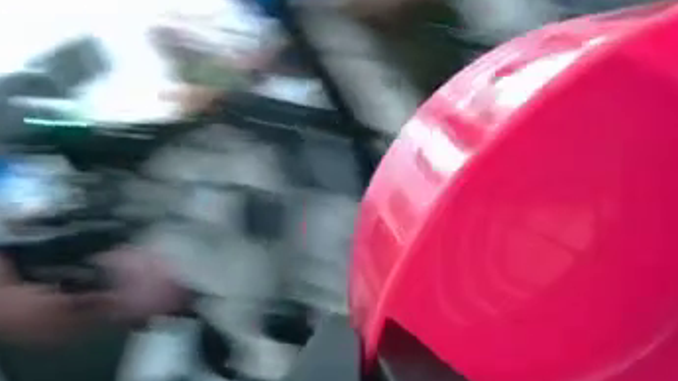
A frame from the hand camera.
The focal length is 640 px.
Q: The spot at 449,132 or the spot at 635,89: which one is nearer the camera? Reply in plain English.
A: Of the spot at 449,132 and the spot at 635,89, the lower depth value goes to the spot at 449,132.
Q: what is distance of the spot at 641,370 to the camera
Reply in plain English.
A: In camera coordinates, the spot at 641,370 has a depth of 15.9 centimeters.
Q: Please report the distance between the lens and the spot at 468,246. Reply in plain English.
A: Looking through the camera, the spot at 468,246 is about 14.5 centimeters away.
